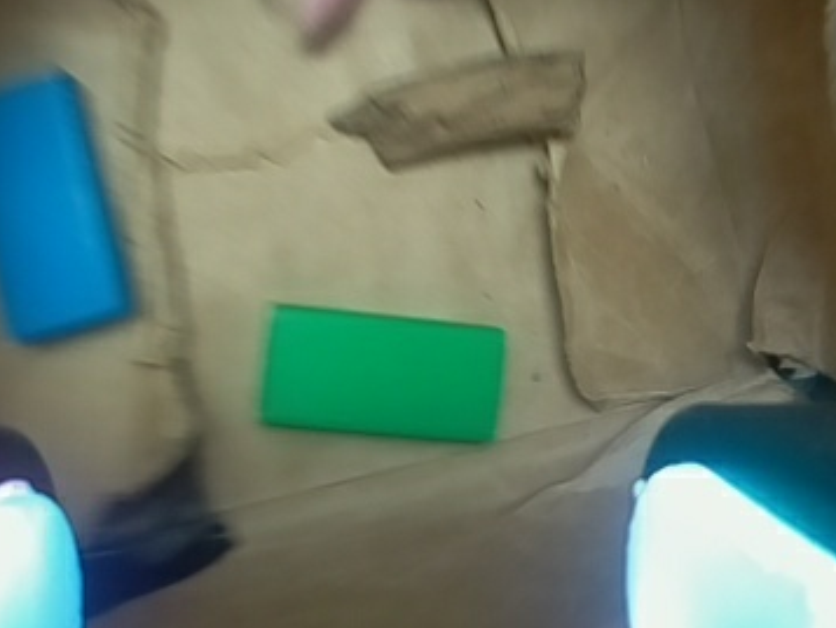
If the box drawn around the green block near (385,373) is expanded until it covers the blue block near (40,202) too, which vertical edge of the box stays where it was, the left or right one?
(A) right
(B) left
(A) right
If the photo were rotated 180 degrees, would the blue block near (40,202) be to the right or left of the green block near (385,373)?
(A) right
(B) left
(A) right
